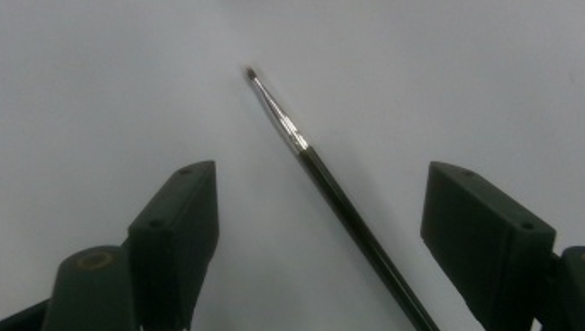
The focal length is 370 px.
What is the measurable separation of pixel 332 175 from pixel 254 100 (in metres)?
0.039

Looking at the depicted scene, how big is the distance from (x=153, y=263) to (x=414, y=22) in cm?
12.5

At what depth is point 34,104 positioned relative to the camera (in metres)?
0.129

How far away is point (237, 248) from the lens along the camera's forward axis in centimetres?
13.3

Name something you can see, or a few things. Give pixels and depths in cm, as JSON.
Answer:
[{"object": "thin dark paintbrush", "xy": [327, 187], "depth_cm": 13.4}]

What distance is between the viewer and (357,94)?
13.7 cm

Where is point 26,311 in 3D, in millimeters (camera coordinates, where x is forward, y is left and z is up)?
(60, 44, -24)

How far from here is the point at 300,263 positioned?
134 mm

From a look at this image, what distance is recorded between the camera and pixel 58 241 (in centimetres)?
12.9

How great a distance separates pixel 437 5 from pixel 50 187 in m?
0.157

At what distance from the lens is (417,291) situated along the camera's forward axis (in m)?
0.137

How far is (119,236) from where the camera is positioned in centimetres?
13.0

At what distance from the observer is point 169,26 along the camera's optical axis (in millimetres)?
133

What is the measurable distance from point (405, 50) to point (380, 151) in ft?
0.130

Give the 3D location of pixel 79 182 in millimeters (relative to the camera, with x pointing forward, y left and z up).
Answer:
(130, 76, -6)
